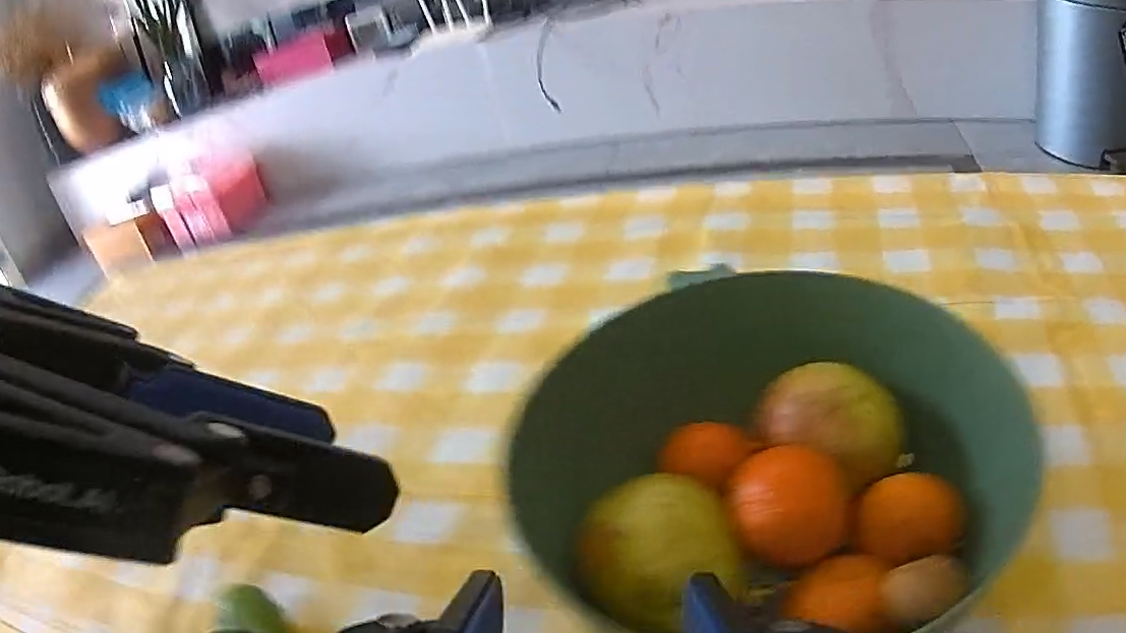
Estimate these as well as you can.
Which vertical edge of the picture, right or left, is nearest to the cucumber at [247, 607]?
Left.

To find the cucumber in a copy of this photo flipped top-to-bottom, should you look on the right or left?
Left.

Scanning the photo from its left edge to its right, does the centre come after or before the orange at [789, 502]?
Before.

